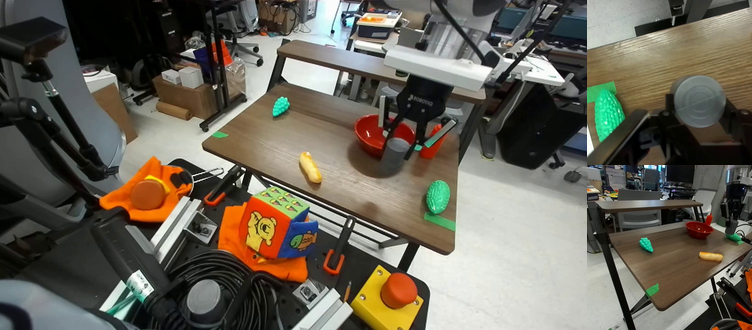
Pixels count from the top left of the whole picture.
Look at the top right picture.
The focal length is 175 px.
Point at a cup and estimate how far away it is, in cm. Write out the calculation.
Location: (700, 100)
Edges: (693, 75), (706, 126)
Span in pixels = √((706 − 693)² + (126 − 75)²) = 53 px
Actual span ≈ 4.4 cm
Distance = focal length × actual span ÷ span in pixels = 175 × 4.4 ÷ 53 = 14.5 cm
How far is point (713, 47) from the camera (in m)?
0.270
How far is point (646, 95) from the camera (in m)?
0.280
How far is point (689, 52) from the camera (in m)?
0.272
